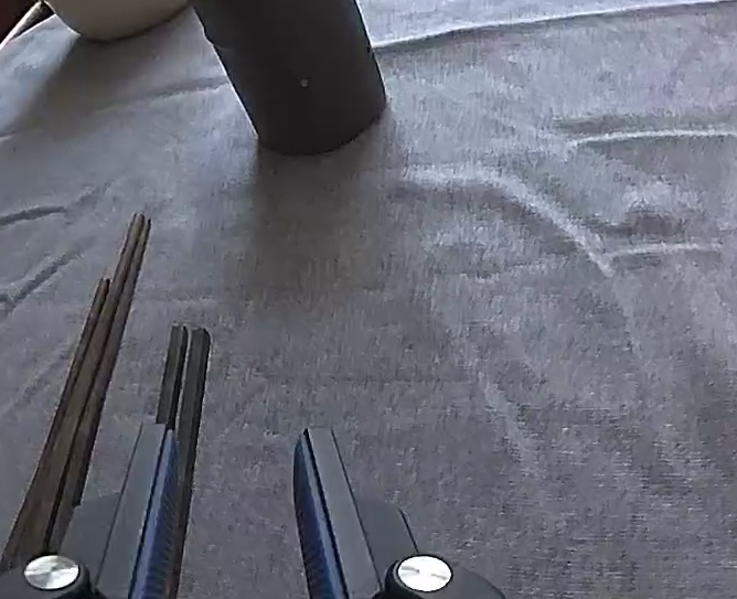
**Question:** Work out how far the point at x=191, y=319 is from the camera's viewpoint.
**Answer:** 30 cm

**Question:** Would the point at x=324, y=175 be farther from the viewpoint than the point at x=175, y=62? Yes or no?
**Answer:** no

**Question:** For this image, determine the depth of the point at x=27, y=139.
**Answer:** 46 cm

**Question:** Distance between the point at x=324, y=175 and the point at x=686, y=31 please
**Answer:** 22 cm

